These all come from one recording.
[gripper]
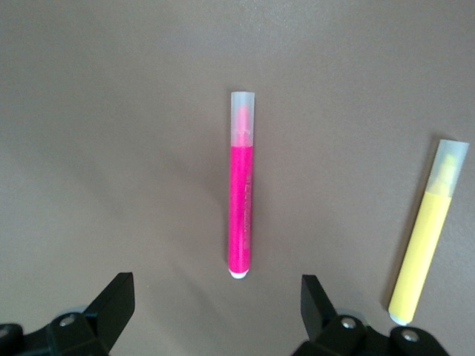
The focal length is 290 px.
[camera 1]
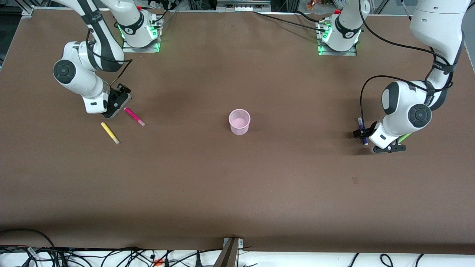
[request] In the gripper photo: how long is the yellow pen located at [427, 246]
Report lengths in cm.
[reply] 13.1
